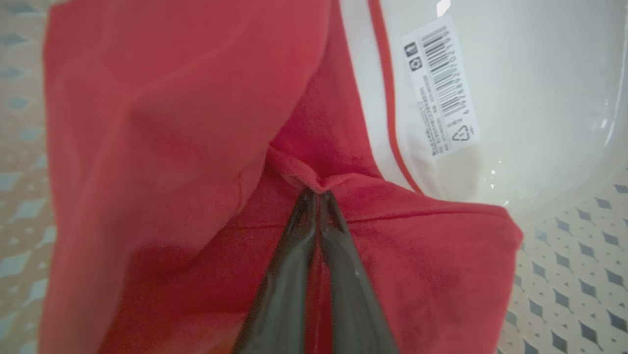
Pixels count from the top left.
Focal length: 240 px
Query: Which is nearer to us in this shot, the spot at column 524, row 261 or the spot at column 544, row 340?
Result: spot at column 544, row 340
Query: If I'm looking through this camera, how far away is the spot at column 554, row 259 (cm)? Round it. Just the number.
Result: 12
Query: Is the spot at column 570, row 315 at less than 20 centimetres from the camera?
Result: Yes
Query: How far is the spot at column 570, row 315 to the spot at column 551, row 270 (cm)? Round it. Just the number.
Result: 2
